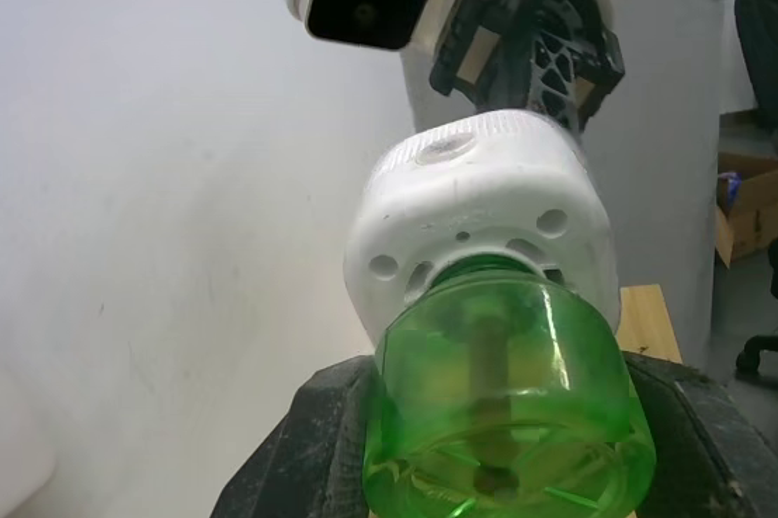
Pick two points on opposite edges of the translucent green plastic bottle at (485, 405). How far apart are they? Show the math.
Real size ≈ 3.9 cm
Edge pixels: (375, 393), (647, 424)
Size in pixels = √((647 − 375)² + (424 − 393)²) = 274 px
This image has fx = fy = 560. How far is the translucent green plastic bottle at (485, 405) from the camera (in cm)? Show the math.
Distance from the camera = focal length × real size / size in pixels = 560 × 3.9 / 274 = 8.0 cm
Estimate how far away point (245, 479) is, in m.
0.064
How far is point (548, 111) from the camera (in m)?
0.141
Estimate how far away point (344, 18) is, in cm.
16.7
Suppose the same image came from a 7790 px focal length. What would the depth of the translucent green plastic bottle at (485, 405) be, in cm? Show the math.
Distance from the camera = focal length × real size / size in pixels = 7790 × 3.9 / 274 = 110.9 cm
